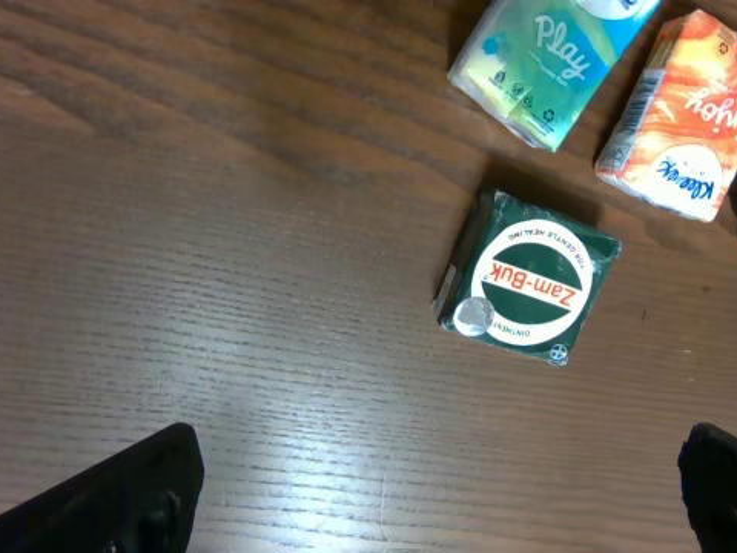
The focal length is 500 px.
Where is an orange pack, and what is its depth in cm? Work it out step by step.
Location: (711, 82)
Edge pixels: (649, 200), (734, 33)
Size in the image = sqrt((734 - 649)^2 + (200 - 33)^2) = 187 px
Actual size ≈ 7.3 cm
Depth = focal length * actual size / size in the image = 500 * 7.3 / 187 = 19.5 cm
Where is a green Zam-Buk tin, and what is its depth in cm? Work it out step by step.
Location: (533, 260)
Edge pixels: (501, 346), (551, 212)
Size in the image = sqrt((551 - 501)^2 + (346 - 212)^2) = 143 px
Actual size ≈ 6.0 cm
Depth = focal length * actual size / size in the image = 500 * 6.0 / 143 = 21.0 cm
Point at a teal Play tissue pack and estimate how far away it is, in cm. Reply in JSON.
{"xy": [547, 45], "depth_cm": 18.1}
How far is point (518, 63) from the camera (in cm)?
18.2
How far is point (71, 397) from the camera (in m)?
0.203
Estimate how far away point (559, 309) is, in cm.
21.4
